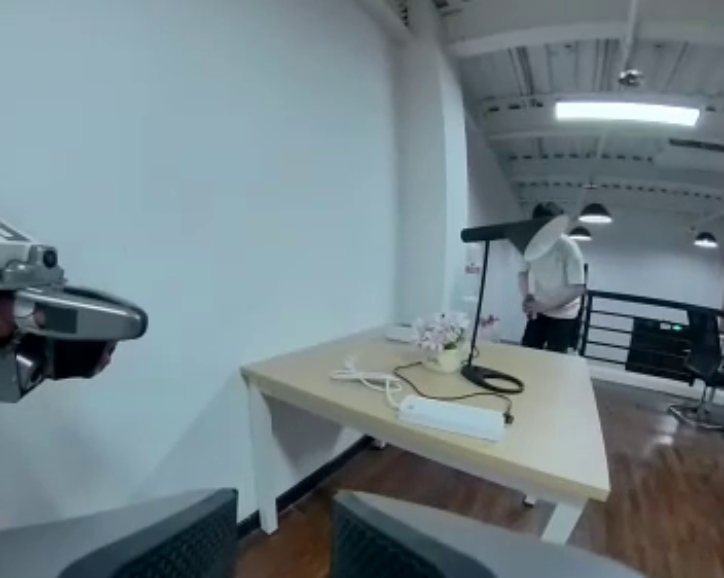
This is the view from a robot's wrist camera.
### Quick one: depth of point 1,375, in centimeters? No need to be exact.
14 cm

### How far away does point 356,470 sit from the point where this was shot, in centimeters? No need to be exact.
152 cm

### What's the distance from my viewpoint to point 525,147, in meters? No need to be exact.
4.44 m

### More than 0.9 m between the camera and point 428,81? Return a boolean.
True

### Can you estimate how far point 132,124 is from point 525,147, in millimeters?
5117 mm

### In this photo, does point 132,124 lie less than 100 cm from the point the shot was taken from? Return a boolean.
True

